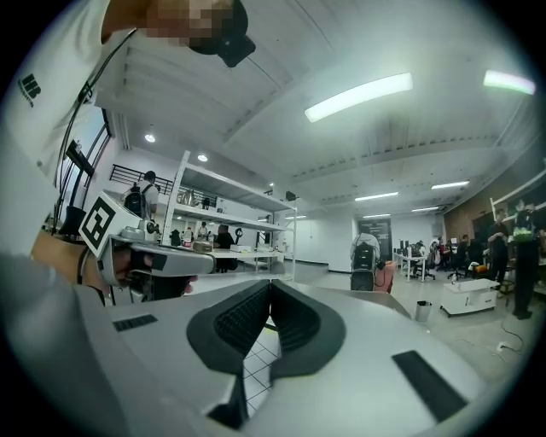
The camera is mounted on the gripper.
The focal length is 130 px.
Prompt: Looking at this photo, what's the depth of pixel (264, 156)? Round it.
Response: Approx. 2.7 metres.

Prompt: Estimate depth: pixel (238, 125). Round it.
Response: Approx. 1.7 metres.

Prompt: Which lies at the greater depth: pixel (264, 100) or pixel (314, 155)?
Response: Pixel (314, 155).

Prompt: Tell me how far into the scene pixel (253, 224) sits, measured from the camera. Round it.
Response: Approx. 1.8 metres.

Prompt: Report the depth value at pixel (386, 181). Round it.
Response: Approx. 2.9 metres.

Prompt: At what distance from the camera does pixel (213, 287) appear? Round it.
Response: Approx. 1.3 metres.

